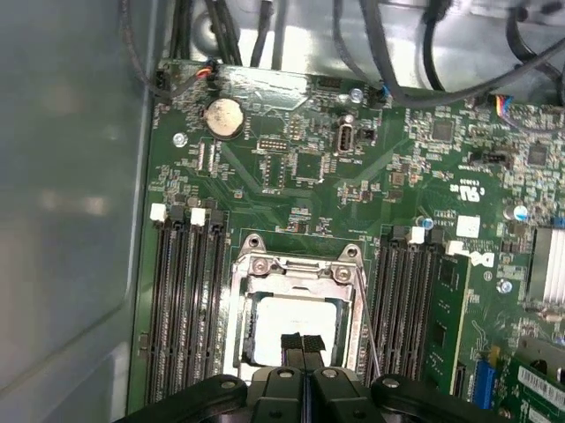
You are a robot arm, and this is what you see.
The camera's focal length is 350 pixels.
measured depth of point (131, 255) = 190 mm
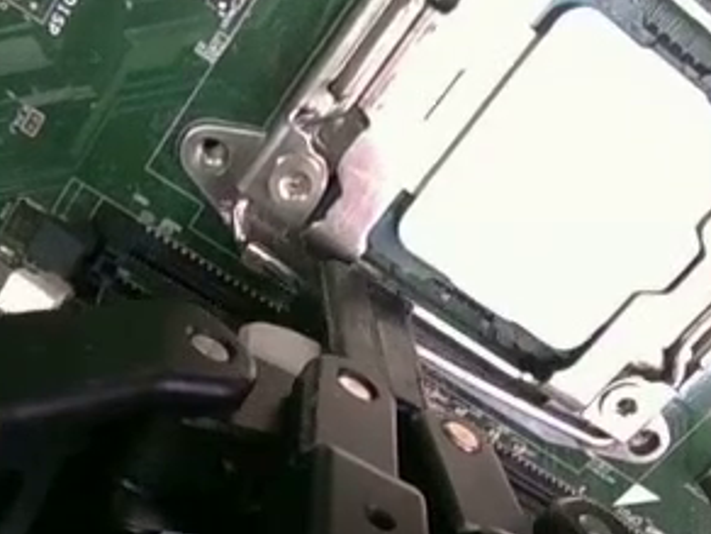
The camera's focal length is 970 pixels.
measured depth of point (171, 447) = 104 mm
